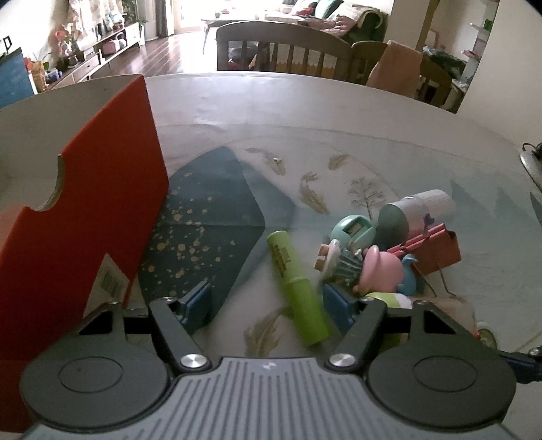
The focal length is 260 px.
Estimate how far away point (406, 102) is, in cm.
39.5
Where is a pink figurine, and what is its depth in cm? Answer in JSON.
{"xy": [382, 272], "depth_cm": 15.4}
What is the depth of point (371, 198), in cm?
23.2
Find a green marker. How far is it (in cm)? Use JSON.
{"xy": [309, 321], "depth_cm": 14.7}
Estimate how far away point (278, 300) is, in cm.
16.8
